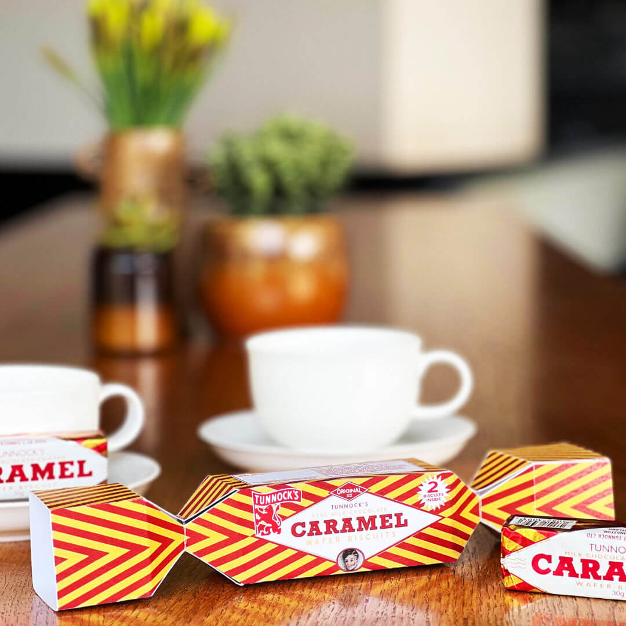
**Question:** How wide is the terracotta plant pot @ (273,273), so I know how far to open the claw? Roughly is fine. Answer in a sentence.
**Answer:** The width of the terracotta plant pot @ (273,273) is 5 inches.

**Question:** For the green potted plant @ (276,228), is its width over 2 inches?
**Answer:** yes

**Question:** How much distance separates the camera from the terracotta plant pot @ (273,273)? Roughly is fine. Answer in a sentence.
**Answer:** In this image, the depth of the terracotta plant pot @ (273,273) is roughly 49 inches.

